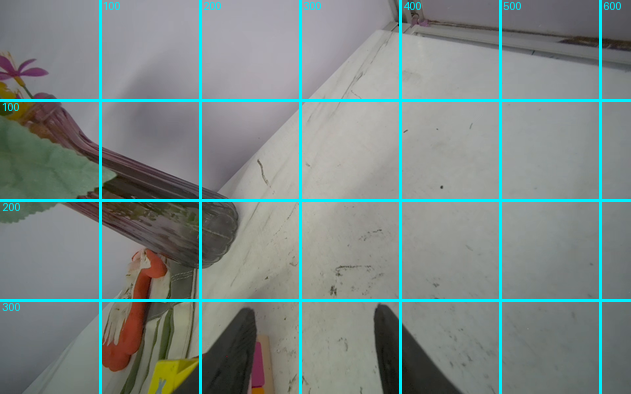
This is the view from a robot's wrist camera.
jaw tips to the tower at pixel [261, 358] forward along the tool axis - 0.047 metres.
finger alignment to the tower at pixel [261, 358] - 0.041 metres to the left and 0.116 metres down.
